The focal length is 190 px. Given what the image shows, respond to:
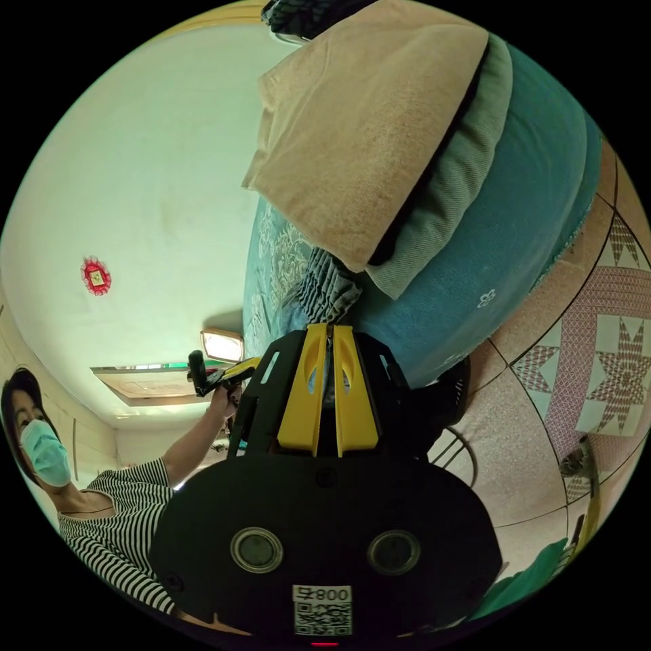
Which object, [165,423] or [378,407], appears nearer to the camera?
[378,407]

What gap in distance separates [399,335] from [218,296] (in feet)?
4.548

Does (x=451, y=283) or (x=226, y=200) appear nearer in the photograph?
(x=451, y=283)

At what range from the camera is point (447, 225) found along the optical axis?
0.322 feet

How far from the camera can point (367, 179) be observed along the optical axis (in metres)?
0.071

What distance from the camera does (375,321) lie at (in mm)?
195

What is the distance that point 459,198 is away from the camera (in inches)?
3.39

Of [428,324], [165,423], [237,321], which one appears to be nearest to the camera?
[428,324]

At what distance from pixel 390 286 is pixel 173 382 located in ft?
8.615

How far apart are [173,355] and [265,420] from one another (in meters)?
2.111

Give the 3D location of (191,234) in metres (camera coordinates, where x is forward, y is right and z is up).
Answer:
(0.835, -0.748, 0.531)

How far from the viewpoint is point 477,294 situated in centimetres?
14.1

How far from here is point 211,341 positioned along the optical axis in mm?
1488

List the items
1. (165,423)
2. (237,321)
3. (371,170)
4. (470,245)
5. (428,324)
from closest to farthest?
1. (371,170)
2. (470,245)
3. (428,324)
4. (237,321)
5. (165,423)

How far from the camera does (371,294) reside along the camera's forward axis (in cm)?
18.7

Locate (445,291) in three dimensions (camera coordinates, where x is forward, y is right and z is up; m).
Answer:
(0.145, 0.105, 0.034)

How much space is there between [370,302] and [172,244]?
1.202 m

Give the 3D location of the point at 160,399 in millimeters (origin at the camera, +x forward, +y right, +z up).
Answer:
(2128, -2503, -1061)

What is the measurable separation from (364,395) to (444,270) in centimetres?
12.7

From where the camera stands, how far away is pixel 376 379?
81mm

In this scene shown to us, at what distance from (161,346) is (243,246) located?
126.9 centimetres

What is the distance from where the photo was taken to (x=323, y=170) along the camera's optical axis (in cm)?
9.1

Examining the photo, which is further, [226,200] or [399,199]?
[226,200]
